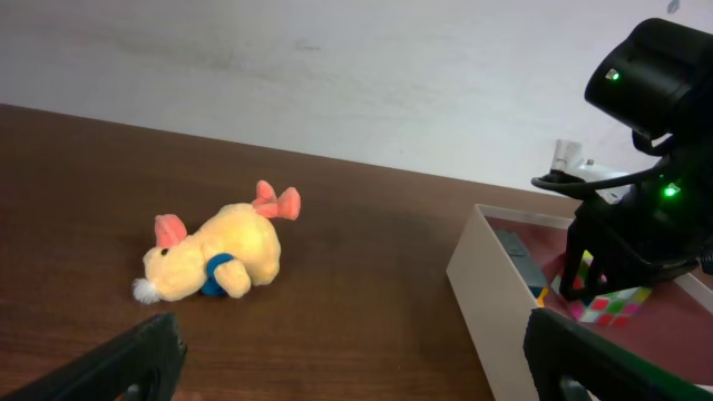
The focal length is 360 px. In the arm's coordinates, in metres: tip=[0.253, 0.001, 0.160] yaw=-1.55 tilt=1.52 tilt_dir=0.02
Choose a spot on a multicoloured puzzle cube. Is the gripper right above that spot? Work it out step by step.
Multicoloured puzzle cube: at (607, 310)
Spot straight below the gripper: below the picture
Offset right in the picture ≈ 0.294 m
Offset up in the picture ≈ 0.205 m
Picture right, in the arm's axes = (cos(yaw), sin(yaw)) = (cos(-1.55), sin(-1.55)) = (0.021, -1.000)
Picture up, in the arm's axes = (-sin(yaw), cos(yaw)) = (1.000, 0.021)
Move = offset right · picture right + offset up · picture up = 0.294 · (0.021, -1.000) + 0.205 · (1.000, 0.021) = (0.211, -0.290) m
Goal = tip + move = (0.253, 0.001) + (0.211, -0.290) = (0.464, -0.289) m
Distance to move = √(0.211² + (-0.290)²) = 0.359 m
Lined up (within 0.02 m)? 0.359 ≥ 0.02, so no
